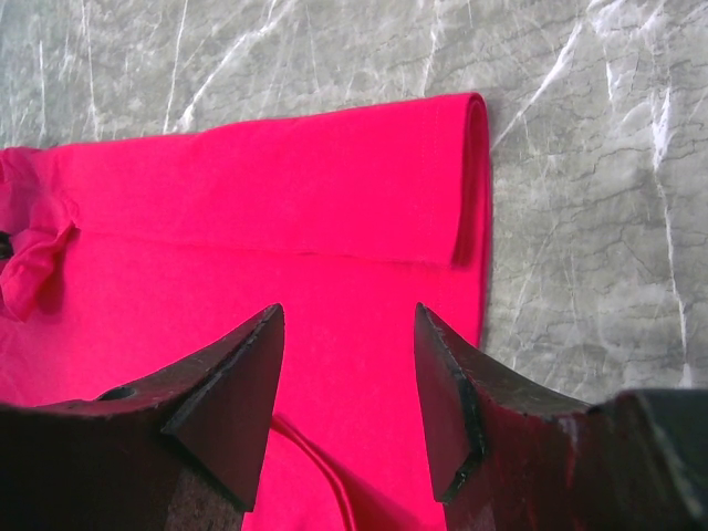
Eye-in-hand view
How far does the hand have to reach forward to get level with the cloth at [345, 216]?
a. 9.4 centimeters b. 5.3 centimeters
a.
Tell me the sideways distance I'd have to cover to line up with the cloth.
left: 0.5 centimeters
